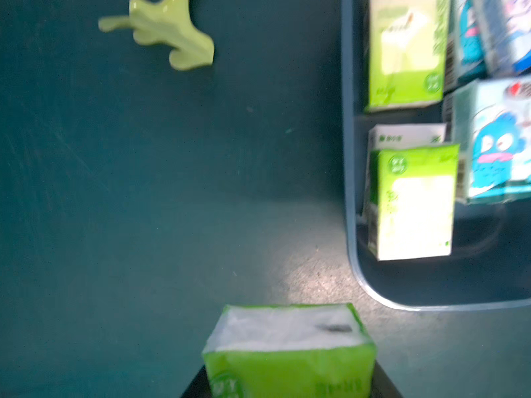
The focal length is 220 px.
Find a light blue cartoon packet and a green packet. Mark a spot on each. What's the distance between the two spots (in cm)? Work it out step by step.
Light blue cartoon packet: pixel (501, 115), depth ≈ 14.0 cm
Green packet: pixel (406, 24), depth ≈ 15.1 cm
Offset across the image ≈ 8.3 cm
Depth offset = 15.1 − 14.0 = 1.1 cm
Total distance = √(offset across the image² + depth offset²) = √(8.3² + 1.1²) = 8.4 cm
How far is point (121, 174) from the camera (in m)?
0.215
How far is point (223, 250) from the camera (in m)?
0.227
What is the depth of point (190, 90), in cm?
19.5
